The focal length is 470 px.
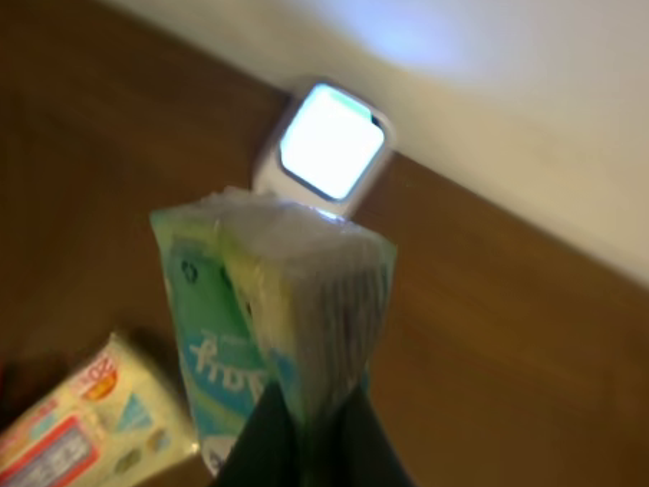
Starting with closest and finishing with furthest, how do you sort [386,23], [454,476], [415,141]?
1. [386,23]
2. [454,476]
3. [415,141]

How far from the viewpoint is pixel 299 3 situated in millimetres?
405

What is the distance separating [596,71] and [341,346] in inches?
12.90

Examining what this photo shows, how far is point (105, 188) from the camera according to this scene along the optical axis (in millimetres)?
471

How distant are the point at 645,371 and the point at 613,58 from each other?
0.31 meters

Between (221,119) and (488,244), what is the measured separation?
1.036ft

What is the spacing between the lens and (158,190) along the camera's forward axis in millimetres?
475

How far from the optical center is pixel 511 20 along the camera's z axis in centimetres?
32.1

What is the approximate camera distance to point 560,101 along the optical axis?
0.35 m

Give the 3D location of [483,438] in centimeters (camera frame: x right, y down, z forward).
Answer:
(14.2, 17.5, 42.2)

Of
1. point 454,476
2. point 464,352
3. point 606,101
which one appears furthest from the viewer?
point 464,352

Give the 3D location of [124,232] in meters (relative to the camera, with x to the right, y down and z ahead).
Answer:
(-0.200, -0.012, 0.457)

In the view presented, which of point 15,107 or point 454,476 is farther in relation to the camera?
point 15,107

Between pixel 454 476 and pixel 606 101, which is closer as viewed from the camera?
pixel 606 101

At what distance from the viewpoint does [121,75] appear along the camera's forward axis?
1.701 ft

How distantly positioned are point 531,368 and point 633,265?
15.1 cm

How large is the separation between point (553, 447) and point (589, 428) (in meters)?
0.04

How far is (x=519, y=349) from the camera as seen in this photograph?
452mm

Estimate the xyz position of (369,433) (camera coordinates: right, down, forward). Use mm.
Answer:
(7, 29, 71)

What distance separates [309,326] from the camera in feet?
0.27

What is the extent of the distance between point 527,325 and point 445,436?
13.5 cm

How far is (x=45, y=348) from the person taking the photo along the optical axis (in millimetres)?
414

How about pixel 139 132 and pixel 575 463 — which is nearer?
pixel 575 463
